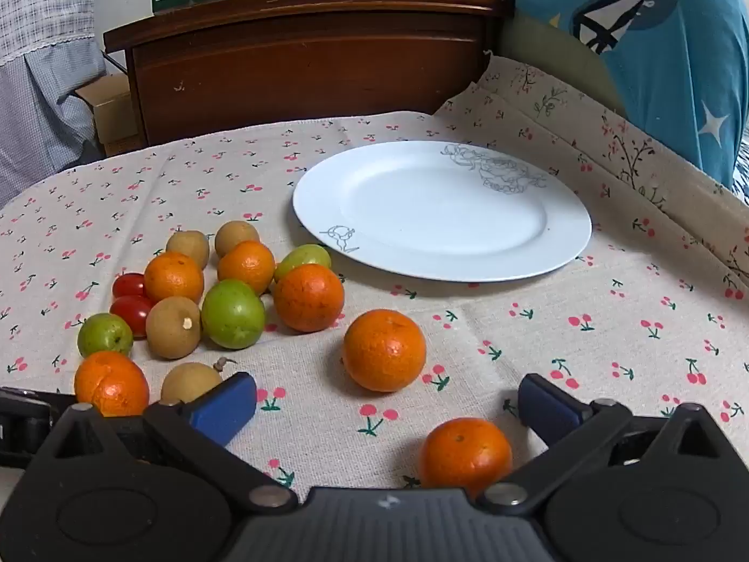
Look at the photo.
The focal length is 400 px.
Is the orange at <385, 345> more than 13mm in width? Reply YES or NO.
YES.

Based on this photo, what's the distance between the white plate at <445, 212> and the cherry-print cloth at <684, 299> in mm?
169mm.

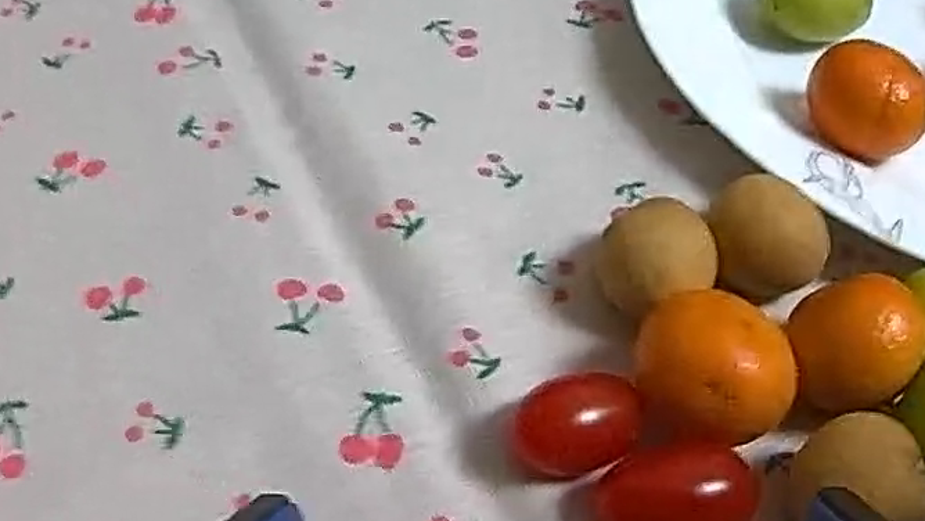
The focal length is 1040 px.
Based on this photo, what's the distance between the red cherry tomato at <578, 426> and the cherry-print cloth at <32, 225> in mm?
137mm.

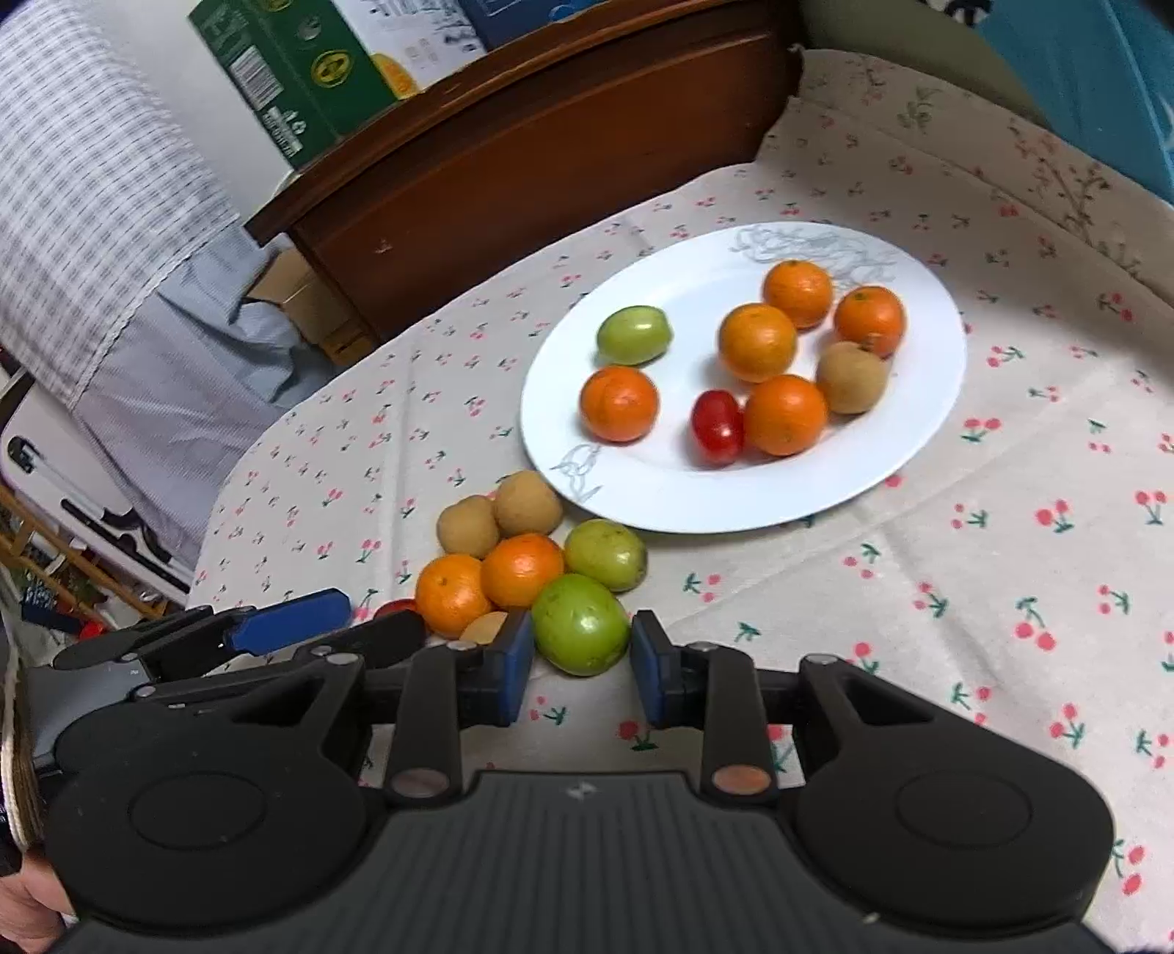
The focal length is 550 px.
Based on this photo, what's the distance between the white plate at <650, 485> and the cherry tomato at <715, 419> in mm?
34mm.

